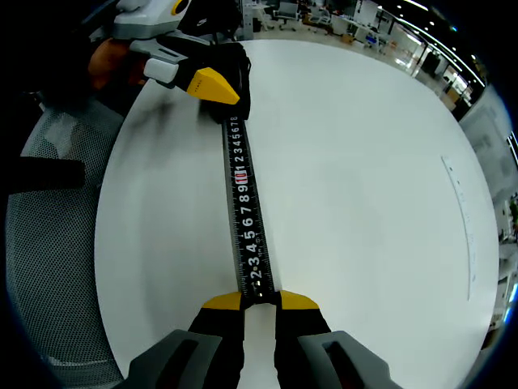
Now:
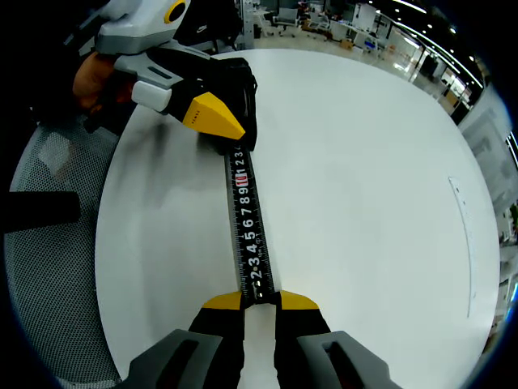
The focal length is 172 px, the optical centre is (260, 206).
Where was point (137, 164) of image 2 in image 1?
[140, 138]
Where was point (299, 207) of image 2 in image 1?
[289, 172]
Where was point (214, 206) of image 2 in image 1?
[210, 170]
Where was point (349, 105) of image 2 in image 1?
[341, 90]
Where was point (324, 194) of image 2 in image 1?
[313, 161]
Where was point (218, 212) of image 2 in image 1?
[213, 175]
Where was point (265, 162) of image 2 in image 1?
[258, 133]
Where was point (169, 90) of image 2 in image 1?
[176, 65]
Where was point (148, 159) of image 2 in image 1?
[151, 134]
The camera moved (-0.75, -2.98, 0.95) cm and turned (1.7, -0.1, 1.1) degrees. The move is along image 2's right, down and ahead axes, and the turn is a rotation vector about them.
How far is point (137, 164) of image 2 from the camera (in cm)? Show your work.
Same point in image 1: (140, 138)
Lens distortion: too large to triangulate
Depth ≈ 17.3 cm
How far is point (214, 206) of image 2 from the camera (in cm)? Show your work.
Same point in image 1: (210, 170)
Lens distortion: small
Corrected for the turn = (210, 170) rotated by (-1.7, 0.1, -1.1) degrees = (210, 176)
Disparity in y = 176 - 206 = -30 px
Pixels from centre = 176 - 206 = -30 px
Depth = (focal length * move down - pixels from centre * move ahead) / disparity = (172 * (-2.98) - (-30) * 0.95) / (-30) = (-512.56 - (-28.5)) / (-30) = -484.06 / (-30) = 16.1 cm
